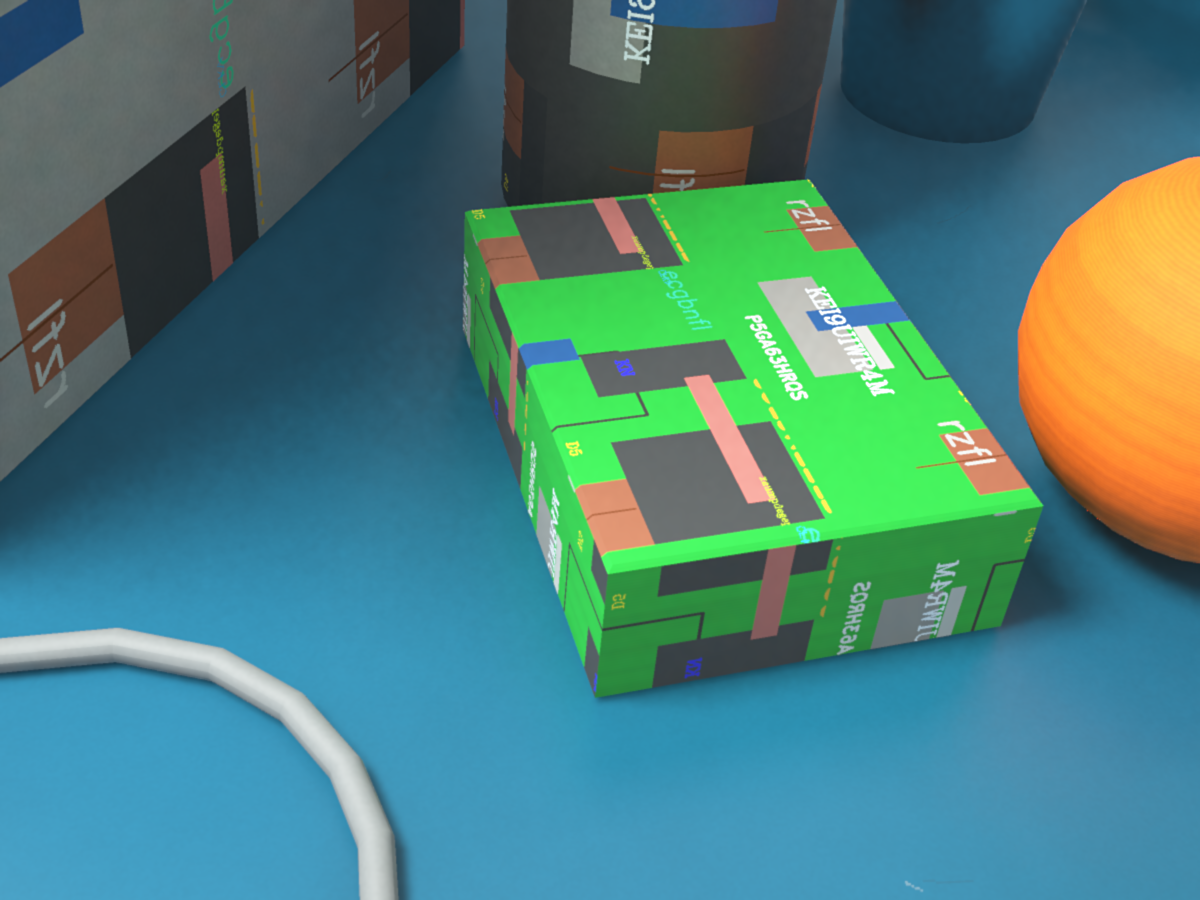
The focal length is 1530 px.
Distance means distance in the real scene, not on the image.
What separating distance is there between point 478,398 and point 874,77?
0.460 feet

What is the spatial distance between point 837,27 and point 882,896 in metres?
0.26

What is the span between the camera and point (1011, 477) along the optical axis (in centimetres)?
22.5

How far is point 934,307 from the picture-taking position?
0.30 meters

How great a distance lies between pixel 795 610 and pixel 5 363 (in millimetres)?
128

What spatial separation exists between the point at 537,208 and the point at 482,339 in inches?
0.99

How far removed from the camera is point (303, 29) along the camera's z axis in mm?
297

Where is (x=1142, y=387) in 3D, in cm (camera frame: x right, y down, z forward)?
(7.8, -0.9, 22.1)

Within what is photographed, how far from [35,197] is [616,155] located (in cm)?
10.2

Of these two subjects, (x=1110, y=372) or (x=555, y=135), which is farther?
(x=555, y=135)

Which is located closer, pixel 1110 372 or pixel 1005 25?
pixel 1110 372

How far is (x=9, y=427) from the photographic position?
24.5 cm

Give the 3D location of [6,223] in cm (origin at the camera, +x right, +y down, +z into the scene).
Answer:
(-8.9, -3.4, 23.0)

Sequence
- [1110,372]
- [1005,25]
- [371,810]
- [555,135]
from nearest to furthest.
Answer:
[371,810] < [1110,372] < [555,135] < [1005,25]

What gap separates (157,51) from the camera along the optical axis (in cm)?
25.3

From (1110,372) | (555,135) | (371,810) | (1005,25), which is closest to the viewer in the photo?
(371,810)

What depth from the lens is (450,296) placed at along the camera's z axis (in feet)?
0.97

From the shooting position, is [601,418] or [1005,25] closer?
[601,418]

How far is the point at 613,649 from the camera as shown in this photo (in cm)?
21.6

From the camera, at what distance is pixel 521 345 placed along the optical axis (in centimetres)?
24.1

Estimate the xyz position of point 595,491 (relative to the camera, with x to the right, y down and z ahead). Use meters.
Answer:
(-0.001, 0.006, 0.216)

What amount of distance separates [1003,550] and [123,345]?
154 millimetres

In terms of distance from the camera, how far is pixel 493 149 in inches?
13.34
